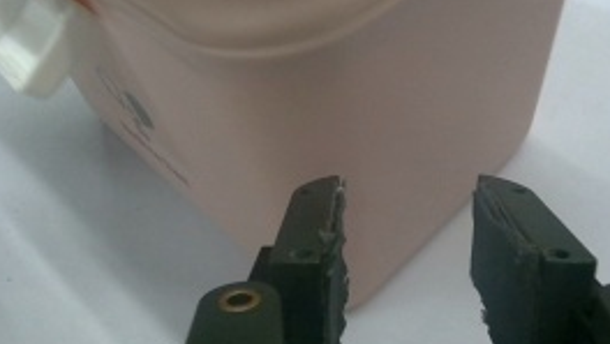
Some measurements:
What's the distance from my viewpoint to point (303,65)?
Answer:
115 mm
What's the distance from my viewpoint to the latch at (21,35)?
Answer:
166 mm
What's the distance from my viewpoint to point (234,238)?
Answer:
225 mm
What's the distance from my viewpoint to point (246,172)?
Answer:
149 mm
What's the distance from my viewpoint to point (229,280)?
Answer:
219 mm
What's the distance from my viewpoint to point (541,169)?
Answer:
229 mm
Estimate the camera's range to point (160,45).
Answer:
120 mm
